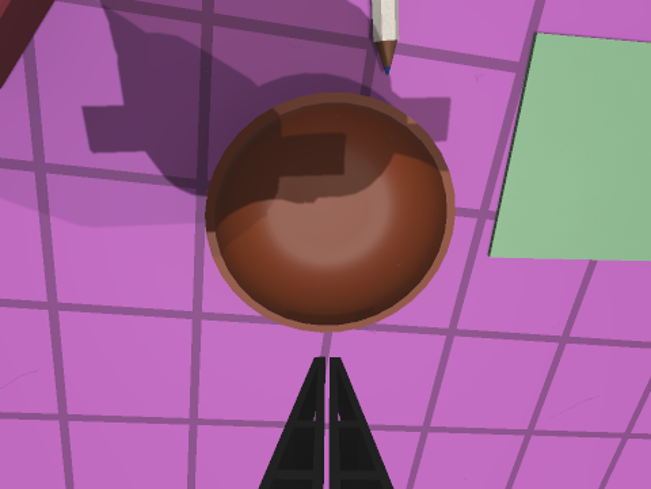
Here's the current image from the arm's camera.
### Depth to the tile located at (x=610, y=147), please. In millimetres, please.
172 millimetres

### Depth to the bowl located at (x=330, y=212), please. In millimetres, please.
169 millimetres

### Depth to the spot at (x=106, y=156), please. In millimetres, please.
158 millimetres

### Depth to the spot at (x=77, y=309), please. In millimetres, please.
179 millimetres

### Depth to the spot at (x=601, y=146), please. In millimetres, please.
171 millimetres

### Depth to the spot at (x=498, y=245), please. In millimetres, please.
183 millimetres

